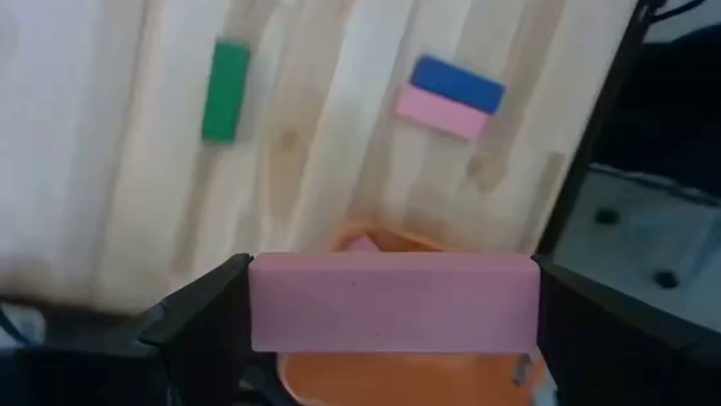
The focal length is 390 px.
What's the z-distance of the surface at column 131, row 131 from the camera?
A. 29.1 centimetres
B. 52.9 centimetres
A
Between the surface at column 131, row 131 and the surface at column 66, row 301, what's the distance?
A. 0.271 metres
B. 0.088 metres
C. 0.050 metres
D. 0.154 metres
D
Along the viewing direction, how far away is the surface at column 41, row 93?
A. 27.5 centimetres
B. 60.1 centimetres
A
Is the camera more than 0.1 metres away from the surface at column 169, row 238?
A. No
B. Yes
B
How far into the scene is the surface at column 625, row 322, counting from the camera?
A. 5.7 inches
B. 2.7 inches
B
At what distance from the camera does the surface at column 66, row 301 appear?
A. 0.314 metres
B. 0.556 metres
A
